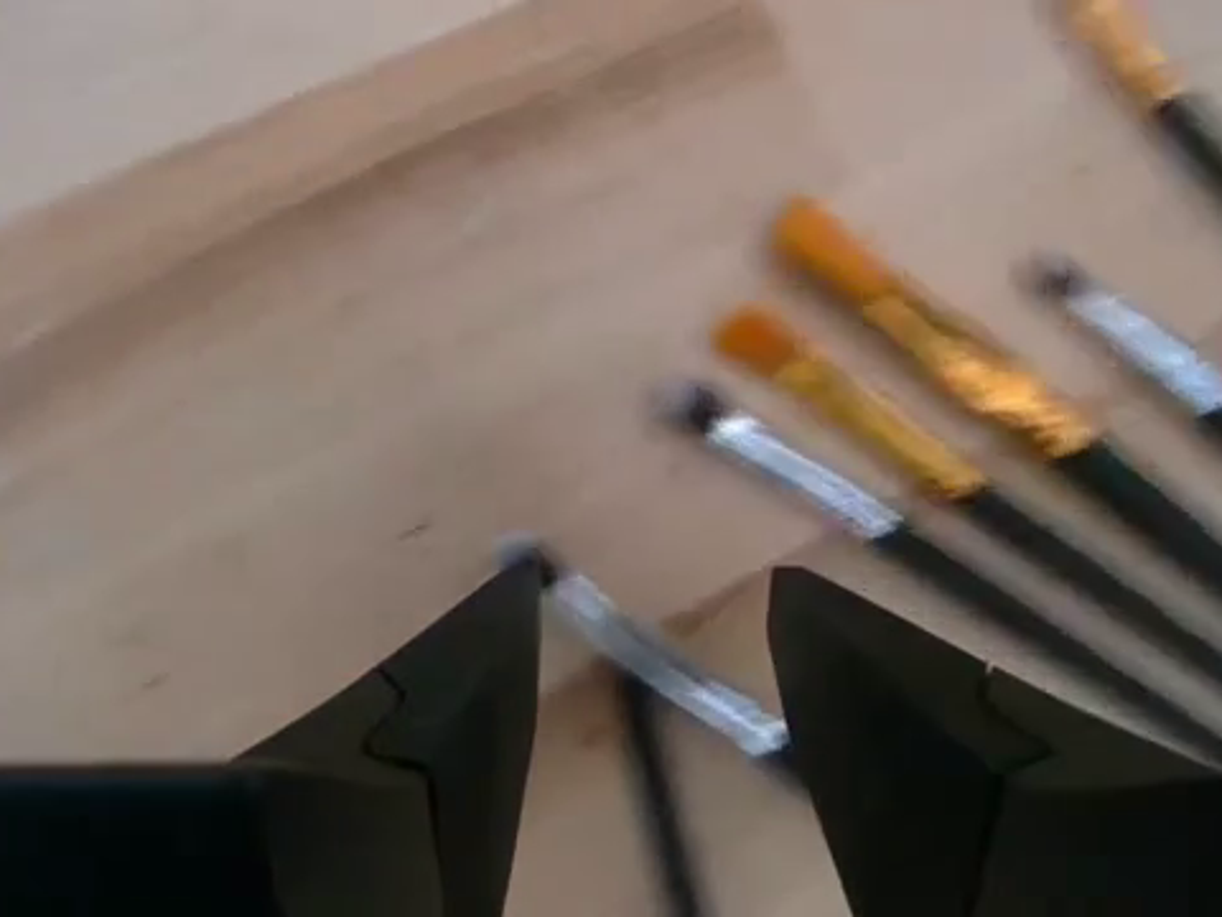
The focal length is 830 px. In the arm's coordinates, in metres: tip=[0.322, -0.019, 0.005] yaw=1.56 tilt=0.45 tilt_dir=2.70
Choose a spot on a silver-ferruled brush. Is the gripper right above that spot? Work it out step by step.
Silver-ferruled brush: pixel (660, 668)
Spot straight below the gripper: (624, 595)
Error right in the picture ≈ 0.005 m
Error up in the picture ≈ -0.012 m
Picture right, in the arm's axes = (cos(yaw), sin(yaw)) = (cos(1.56), sin(1.56)) = (0.011, 1.000)
Picture up, in the arm's axes = (-sin(yaw), cos(yaw)) = (-1.000, 0.011)
Move = error right * picture right + error up * picture up = 0.005 * (0.011, 1.000) + (-0.012) * (-1.000, 0.011) = (0.012, 0.005) m
New position = tip + move = (0.322, -0.019) + (0.012, 0.005) = (0.334, -0.014) m
Length of the move = sqrt(0.012^2 + 0.005^2) = 0.013 m
Lined up (within 0.02 m)? 0.013 < 0.02, so yes
